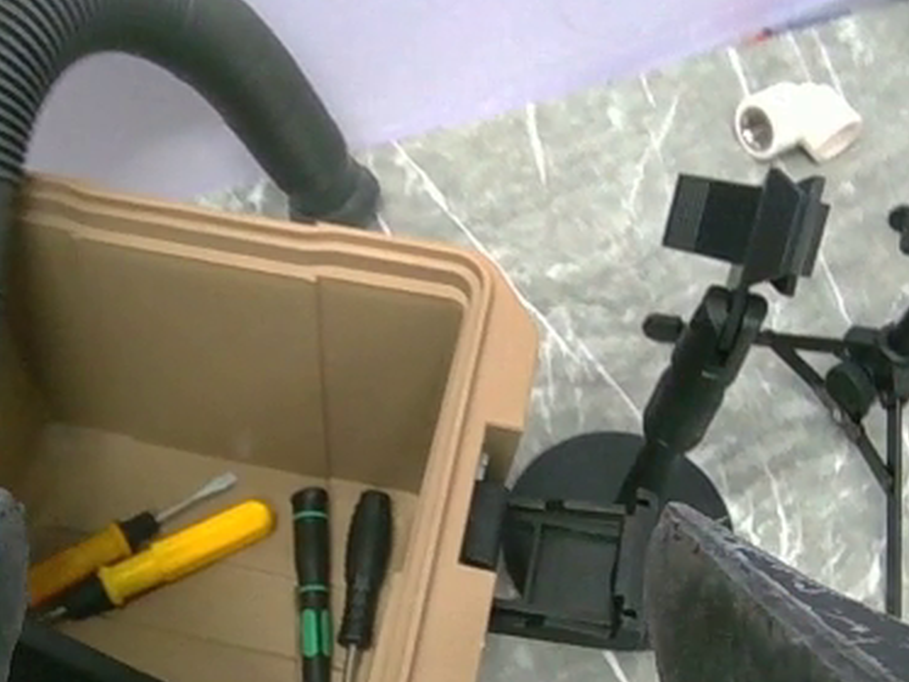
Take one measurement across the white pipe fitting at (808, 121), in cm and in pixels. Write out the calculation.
Real size ≈ 7.2 cm
Edge pixels: (737, 119), (861, 124)
Size in the image = √((861 − 737)² + (124 − 119)²) = 124 px
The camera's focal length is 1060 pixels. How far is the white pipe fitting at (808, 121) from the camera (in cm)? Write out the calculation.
Depth = focal length × real size / size in the image = 1060 × 7.2 / 124 = 61.5 cm
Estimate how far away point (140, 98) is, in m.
0.550
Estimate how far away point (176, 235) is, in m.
0.392
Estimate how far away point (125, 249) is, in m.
0.397
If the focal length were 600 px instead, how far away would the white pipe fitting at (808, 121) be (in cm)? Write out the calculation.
Depth = focal length × real size / size in the image = 600 × 7.2 / 124 = 34.8 cm
